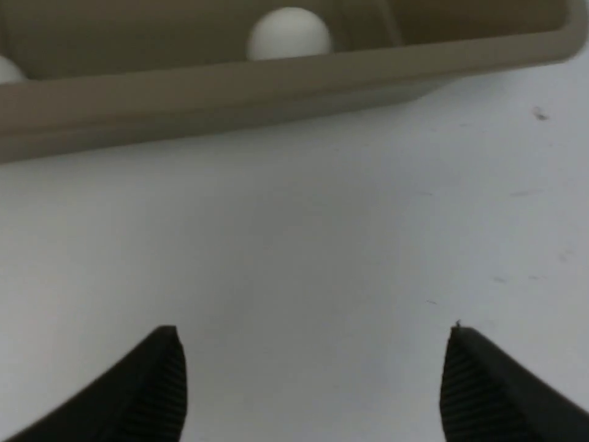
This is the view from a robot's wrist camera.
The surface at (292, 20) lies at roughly 9.1 in from the camera.
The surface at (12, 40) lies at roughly 8.6 in from the camera.
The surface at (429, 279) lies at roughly 11.1 in from the camera.
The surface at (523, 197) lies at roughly 13.0 in from the camera.
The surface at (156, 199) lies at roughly 9.0 in from the camera.
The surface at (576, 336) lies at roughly 12.5 in from the camera.
